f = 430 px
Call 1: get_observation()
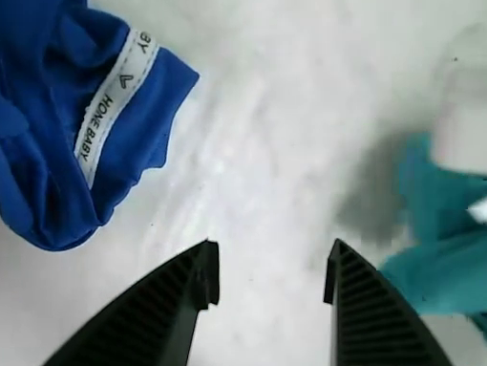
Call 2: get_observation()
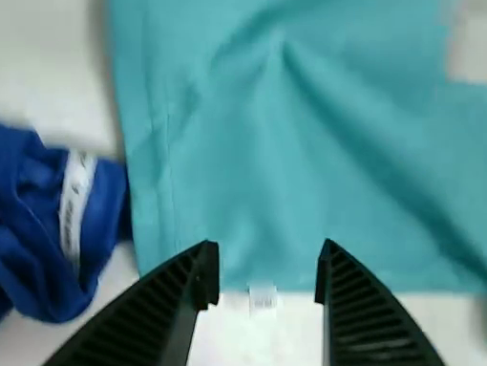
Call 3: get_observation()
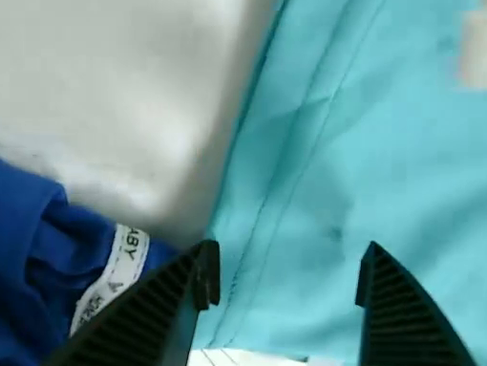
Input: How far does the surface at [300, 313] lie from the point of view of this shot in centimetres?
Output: Roughly 15.2 centimeters.
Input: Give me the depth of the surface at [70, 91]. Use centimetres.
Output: Its depth is about 12.3 centimeters.
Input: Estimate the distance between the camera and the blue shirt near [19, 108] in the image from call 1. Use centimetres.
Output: About 14.3 centimeters from the camera.
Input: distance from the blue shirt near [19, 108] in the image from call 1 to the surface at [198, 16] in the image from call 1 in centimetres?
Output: Around 6.8 centimeters.
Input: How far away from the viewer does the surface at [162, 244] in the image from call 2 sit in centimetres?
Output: Roughly 19.6 centimeters from the viewpoint.
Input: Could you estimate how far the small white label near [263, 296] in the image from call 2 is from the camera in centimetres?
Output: I'd estimate 21.8 centimeters.
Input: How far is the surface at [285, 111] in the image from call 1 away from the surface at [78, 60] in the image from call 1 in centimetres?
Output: approx 7.6 centimeters
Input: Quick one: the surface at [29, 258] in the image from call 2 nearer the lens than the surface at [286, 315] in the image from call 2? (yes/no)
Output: Yes.
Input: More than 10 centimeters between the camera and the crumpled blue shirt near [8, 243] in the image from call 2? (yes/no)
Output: Yes.
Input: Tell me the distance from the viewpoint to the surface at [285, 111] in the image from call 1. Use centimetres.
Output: Its depth is about 16.7 centimeters.
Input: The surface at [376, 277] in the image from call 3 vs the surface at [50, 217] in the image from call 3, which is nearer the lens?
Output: The surface at [376, 277] in the image from call 3, by the look of it.
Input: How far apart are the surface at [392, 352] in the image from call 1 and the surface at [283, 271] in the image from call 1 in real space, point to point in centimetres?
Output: Approximately 11.9 centimeters.
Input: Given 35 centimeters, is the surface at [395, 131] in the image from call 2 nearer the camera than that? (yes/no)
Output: Yes.
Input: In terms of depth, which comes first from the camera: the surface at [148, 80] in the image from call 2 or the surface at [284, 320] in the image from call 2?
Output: the surface at [148, 80] in the image from call 2
